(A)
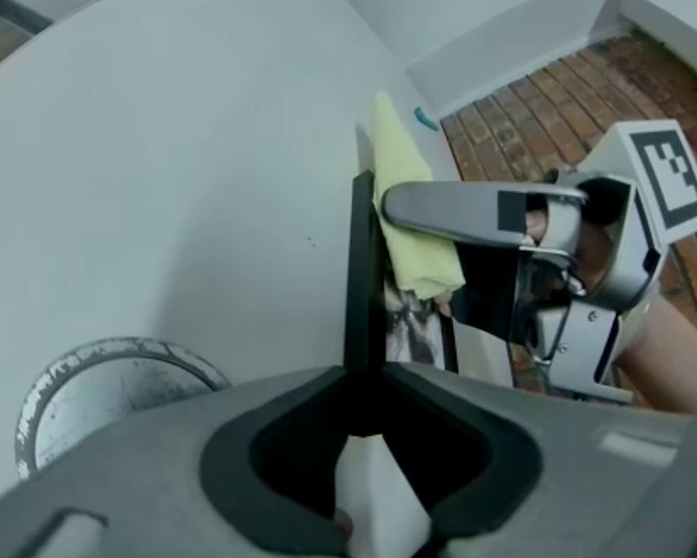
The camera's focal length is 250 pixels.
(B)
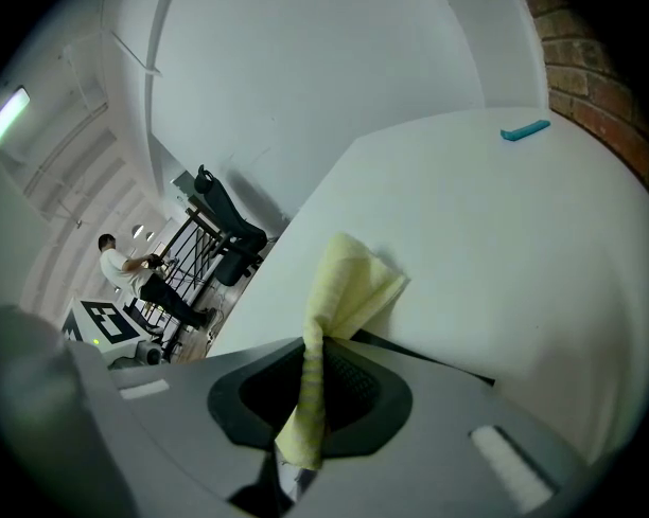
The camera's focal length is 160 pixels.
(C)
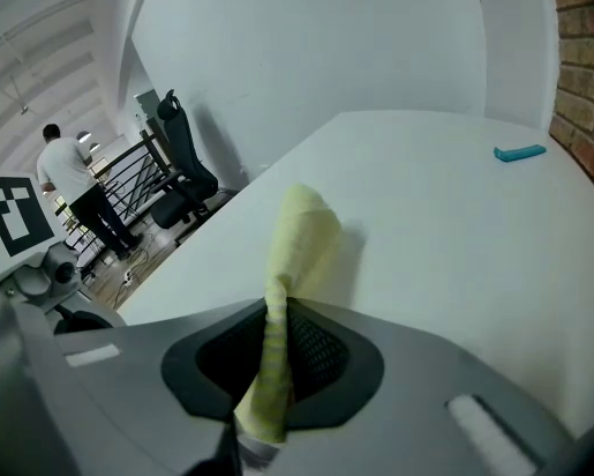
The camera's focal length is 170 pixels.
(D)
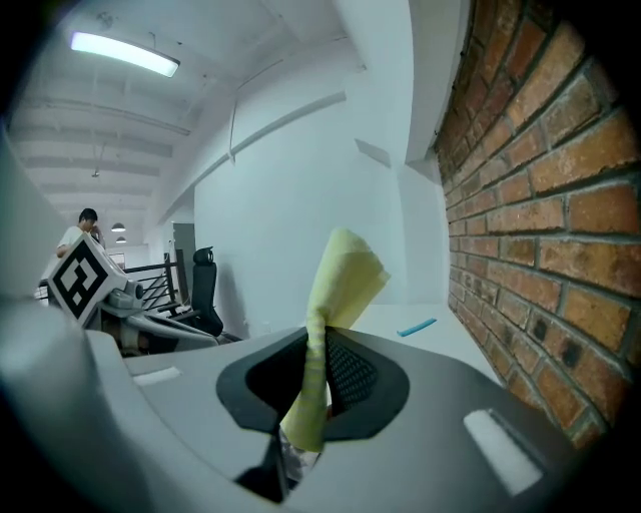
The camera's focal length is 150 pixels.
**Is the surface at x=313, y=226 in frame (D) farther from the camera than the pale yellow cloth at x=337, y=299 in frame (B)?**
yes

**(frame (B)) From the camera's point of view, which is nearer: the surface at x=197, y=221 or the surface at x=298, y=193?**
the surface at x=298, y=193

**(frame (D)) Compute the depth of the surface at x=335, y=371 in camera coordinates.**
8.0 centimeters

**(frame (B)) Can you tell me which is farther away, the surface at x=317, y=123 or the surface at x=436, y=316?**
the surface at x=317, y=123

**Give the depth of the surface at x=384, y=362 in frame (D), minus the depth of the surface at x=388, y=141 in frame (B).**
-25.4 centimeters

